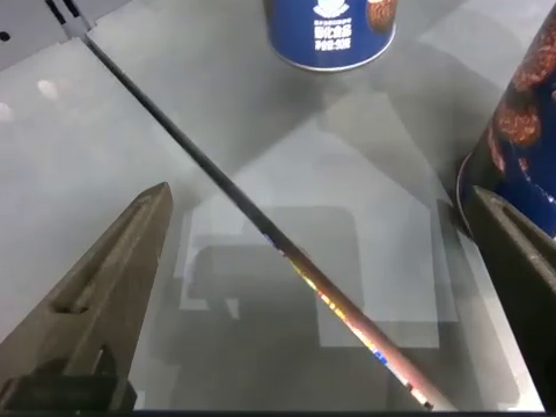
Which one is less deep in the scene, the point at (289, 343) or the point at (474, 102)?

the point at (289, 343)

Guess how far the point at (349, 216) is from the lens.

roughly 6.0 inches

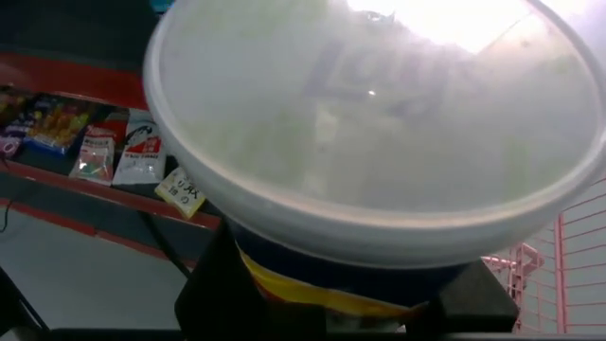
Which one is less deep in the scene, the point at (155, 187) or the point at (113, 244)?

the point at (155, 187)

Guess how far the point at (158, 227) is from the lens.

roughly 46.4 inches

